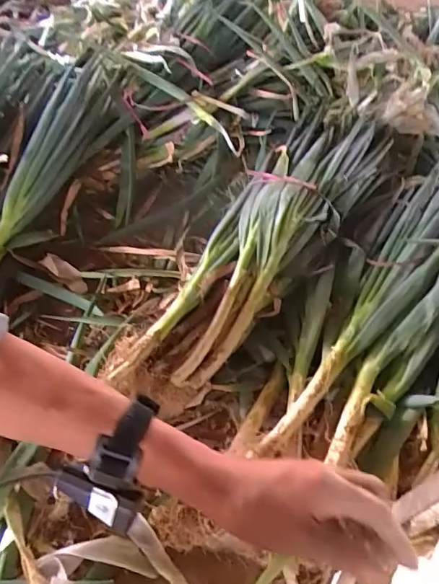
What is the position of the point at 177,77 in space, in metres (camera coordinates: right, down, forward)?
(-0.140, -0.711, 1.511)

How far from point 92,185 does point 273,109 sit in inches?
25.10

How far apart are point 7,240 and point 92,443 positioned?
0.853 m

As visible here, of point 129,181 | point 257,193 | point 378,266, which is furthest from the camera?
point 129,181

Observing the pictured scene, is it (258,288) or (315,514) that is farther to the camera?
(258,288)

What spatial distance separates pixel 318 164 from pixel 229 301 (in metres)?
0.542

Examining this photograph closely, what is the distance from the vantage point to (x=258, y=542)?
1.082 feet

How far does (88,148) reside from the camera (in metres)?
1.357

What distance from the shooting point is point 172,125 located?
134.1 cm

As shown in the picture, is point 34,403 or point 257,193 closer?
point 34,403

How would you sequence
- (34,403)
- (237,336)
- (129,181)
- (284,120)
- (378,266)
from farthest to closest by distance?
(284,120) → (129,181) → (378,266) → (237,336) → (34,403)

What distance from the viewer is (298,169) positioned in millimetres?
1230

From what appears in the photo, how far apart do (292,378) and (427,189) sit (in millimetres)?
740

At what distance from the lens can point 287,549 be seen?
12.81 inches

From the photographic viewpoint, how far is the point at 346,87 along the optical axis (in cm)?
149.1

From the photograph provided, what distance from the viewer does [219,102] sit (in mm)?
1363

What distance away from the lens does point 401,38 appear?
1586 millimetres

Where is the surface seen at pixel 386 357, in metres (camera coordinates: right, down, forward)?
(0.324, 0.127, 0.885)

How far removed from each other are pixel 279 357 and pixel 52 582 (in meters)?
0.562

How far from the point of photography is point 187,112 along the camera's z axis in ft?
4.448

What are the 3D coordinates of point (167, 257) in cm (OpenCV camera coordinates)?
(-13.4, -9.0, 117.3)

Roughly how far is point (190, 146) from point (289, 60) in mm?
476

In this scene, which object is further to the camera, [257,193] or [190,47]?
[190,47]
